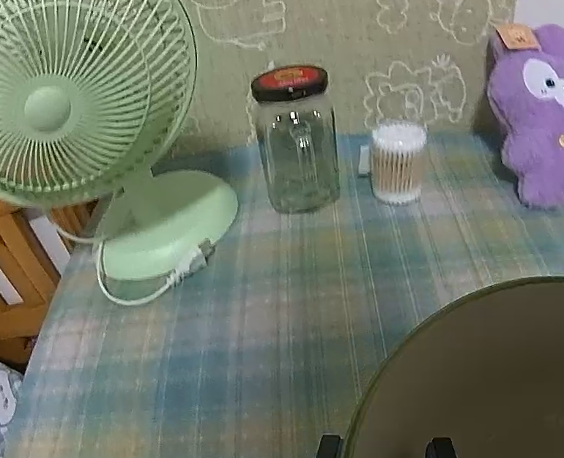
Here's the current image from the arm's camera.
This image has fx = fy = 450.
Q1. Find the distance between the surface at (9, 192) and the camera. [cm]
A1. 33.0 centimeters.

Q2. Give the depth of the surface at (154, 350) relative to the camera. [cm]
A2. 36.7 centimeters.

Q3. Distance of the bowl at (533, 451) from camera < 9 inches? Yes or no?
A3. Yes.

